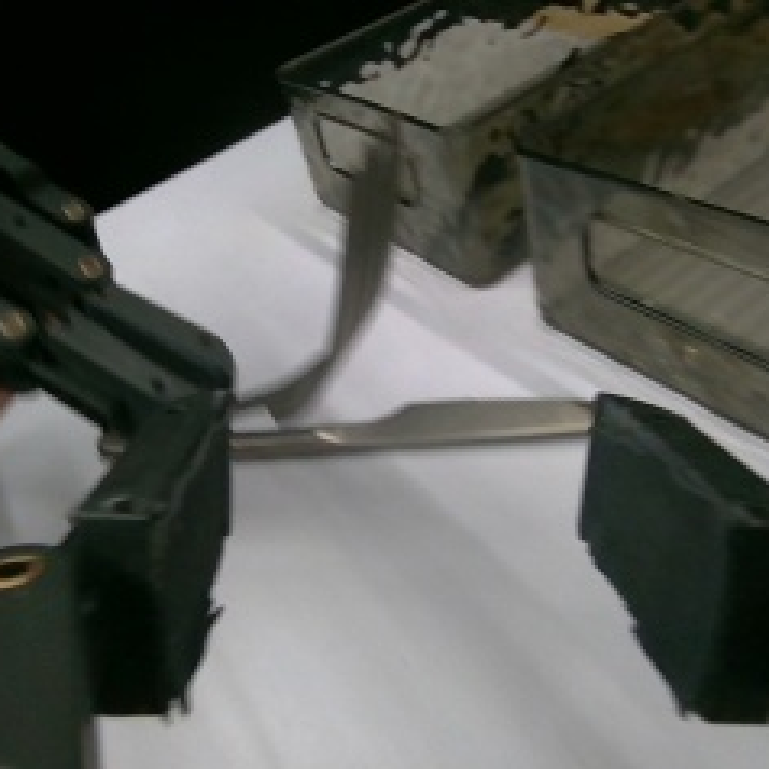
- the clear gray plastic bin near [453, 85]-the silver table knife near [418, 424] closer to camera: the silver table knife
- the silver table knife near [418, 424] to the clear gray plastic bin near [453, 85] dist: 10.6 inches
